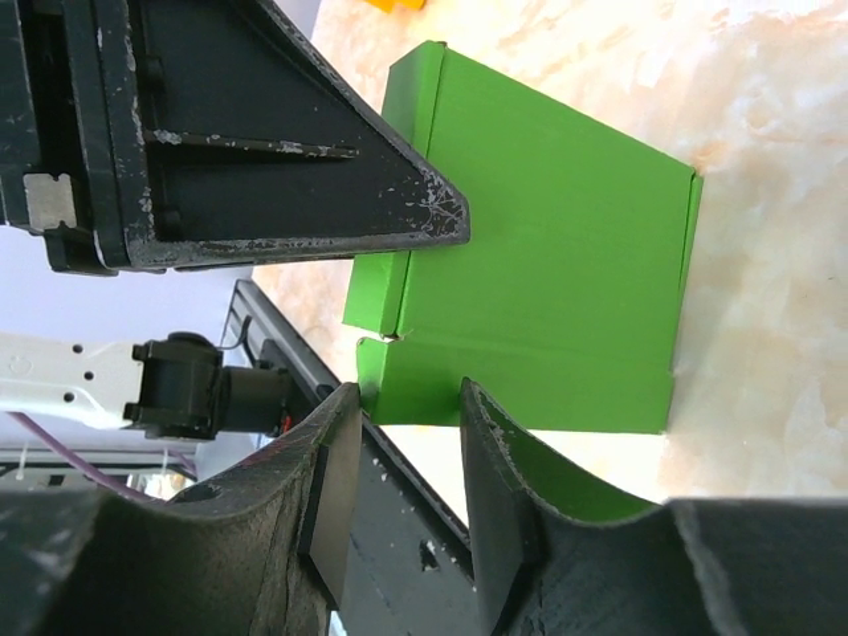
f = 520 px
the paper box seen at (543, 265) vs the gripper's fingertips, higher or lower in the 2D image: Higher.
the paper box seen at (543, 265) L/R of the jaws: Right.
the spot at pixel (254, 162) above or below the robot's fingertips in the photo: Above.
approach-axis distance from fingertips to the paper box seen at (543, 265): 1.5 inches.
